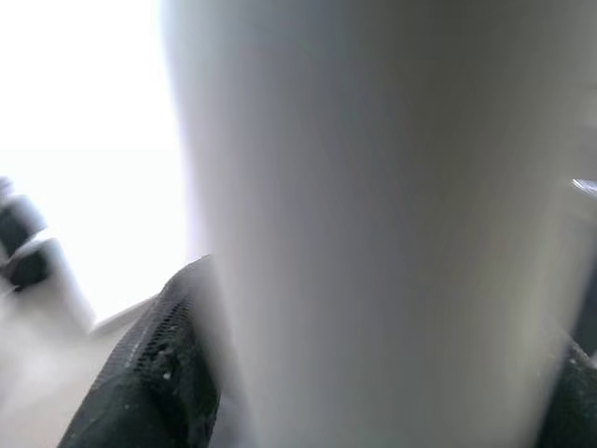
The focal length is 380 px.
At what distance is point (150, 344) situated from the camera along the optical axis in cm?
6.3

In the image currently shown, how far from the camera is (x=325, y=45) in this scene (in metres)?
0.063

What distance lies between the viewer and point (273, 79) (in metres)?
0.061

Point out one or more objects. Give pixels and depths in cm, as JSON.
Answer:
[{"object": "leg", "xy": [373, 215], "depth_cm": 5.2}]

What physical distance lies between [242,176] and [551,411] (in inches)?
2.62

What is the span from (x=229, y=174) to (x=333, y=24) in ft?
0.100

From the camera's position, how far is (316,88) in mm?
65

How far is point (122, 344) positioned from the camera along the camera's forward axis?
67mm

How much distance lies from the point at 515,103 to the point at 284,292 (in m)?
0.045

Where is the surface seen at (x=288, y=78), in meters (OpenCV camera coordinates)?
(-0.002, -0.025, 0.064)

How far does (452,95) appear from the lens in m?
0.050

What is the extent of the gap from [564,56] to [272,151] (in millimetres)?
60

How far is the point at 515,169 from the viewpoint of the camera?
0.180 ft

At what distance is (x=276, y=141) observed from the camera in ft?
0.201

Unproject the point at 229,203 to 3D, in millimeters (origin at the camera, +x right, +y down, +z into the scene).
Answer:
(-12, -4, 65)
